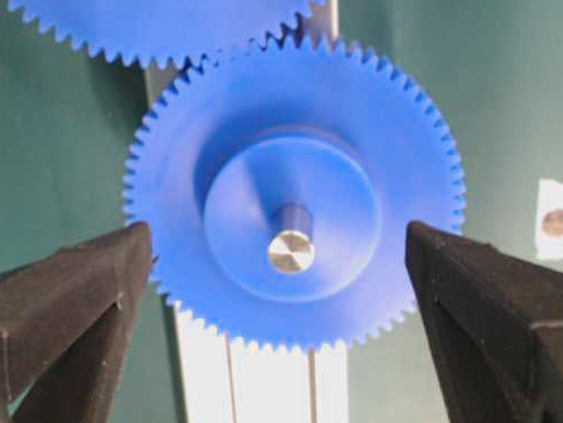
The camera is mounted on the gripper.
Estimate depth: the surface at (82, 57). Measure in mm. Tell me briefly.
Roughly 255 mm from the viewpoint.

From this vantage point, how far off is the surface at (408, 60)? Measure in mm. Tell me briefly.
249 mm from the camera.

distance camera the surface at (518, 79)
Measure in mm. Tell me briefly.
250 mm from the camera.

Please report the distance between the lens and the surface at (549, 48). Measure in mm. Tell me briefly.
That's 246 mm.

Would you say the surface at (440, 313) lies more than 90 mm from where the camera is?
Yep.

